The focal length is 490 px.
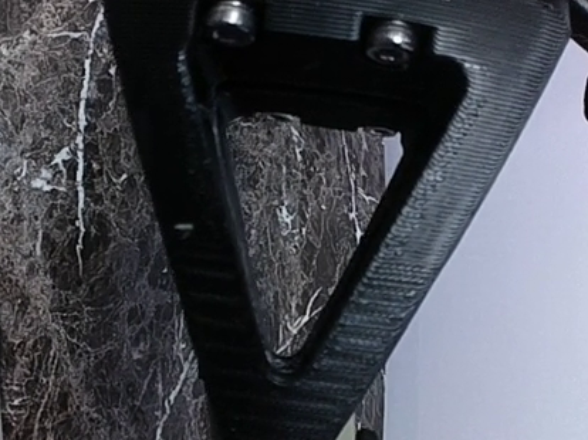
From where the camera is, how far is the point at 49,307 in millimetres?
291

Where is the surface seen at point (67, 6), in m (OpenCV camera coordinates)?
(-0.187, -0.178, 0.347)

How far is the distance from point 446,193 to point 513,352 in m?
0.61

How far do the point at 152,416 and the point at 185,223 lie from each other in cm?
32.1

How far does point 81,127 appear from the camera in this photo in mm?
342

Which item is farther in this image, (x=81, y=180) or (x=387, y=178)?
(x=387, y=178)

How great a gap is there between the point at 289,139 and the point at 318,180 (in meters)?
0.07

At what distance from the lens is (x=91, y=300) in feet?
1.05

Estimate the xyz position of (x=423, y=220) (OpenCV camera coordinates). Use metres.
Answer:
(0.017, 0.000, 0.064)

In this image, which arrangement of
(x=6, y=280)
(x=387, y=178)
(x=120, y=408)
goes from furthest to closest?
(x=387, y=178) > (x=120, y=408) > (x=6, y=280)

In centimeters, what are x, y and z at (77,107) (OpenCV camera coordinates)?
(-16.6, -8.7, 34.2)

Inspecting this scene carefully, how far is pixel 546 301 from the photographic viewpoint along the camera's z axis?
58.1cm

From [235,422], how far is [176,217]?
0.03m

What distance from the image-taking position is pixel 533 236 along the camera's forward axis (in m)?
0.63

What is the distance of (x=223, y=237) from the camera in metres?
0.07

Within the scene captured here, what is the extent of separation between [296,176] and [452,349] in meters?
0.33

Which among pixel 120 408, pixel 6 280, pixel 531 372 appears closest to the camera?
pixel 6 280

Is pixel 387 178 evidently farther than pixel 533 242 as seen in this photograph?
Yes

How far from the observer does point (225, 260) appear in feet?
0.22

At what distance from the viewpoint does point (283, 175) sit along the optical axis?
54.4 centimetres

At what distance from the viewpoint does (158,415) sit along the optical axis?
0.34m

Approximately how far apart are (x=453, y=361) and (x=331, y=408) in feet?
2.04

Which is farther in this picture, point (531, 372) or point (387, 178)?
point (387, 178)
